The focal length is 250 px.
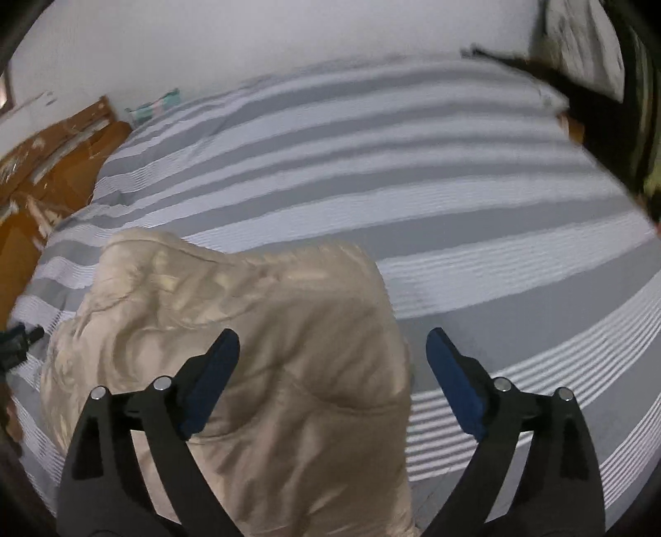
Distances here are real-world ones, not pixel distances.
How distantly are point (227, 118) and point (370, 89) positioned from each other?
1.784 ft

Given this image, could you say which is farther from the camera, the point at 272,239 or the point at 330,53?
the point at 330,53

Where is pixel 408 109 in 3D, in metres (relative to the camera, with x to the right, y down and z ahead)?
(0.255, -0.504, 0.701)

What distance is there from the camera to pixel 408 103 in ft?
2.320

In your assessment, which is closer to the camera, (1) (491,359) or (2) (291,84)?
(1) (491,359)

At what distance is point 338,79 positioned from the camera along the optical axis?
2.529ft

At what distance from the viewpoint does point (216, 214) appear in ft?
2.064

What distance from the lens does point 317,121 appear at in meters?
0.748

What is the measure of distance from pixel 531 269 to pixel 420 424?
0.300m

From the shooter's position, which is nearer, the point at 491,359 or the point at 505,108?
the point at 491,359

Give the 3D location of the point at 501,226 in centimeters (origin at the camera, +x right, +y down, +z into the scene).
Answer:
(31.7, -6.8, 39.7)

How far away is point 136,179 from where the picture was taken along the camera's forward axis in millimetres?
823

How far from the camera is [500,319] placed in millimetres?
294

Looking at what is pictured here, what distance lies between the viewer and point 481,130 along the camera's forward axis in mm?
617

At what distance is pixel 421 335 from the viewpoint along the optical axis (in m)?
0.313

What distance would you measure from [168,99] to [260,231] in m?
1.357

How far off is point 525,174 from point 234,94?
1.196 meters

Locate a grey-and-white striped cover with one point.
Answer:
[454,186]
